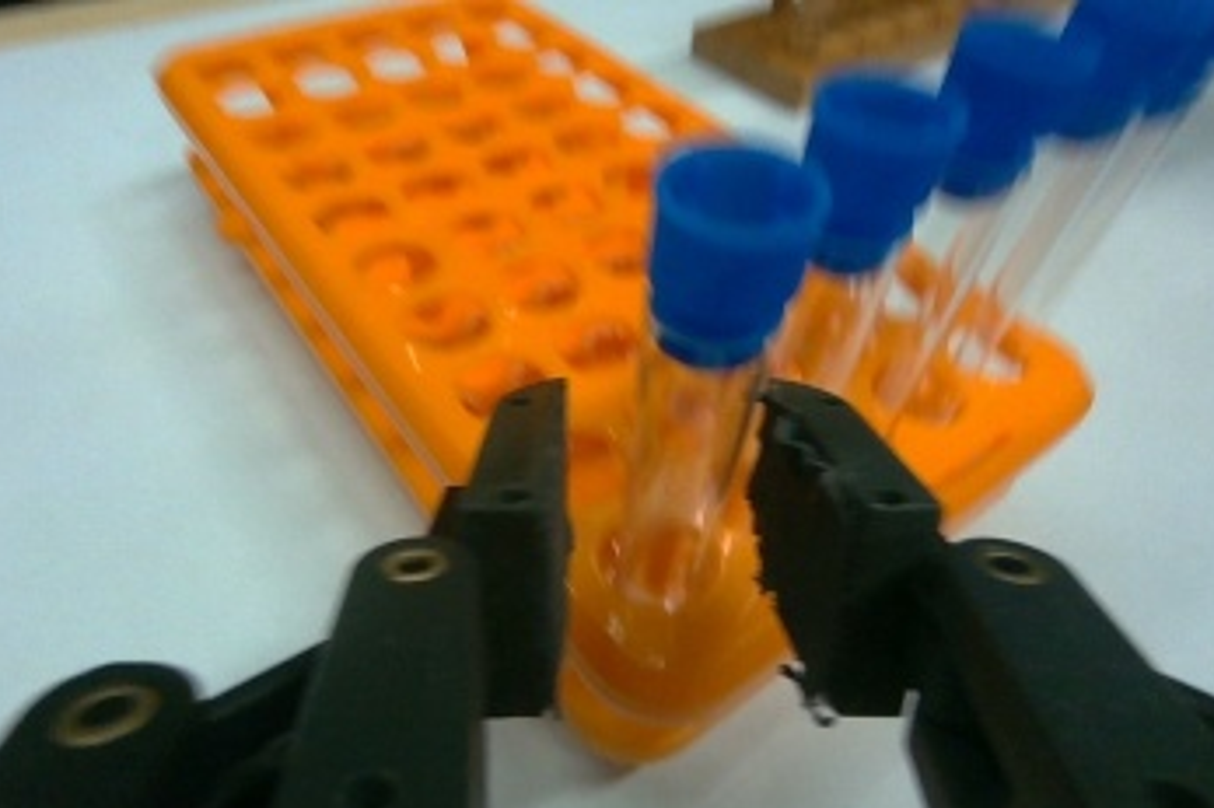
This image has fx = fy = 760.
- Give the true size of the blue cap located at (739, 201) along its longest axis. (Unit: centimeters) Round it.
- Around 2 centimeters, longest side.
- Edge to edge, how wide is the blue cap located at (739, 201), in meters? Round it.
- About 0.01 meters, judging by the image.
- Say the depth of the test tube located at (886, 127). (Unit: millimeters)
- Depth: 81 millimeters.
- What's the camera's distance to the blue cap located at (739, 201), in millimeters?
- I'd say 63 millimeters.
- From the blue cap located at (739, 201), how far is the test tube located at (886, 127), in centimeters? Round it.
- Around 3 centimeters.
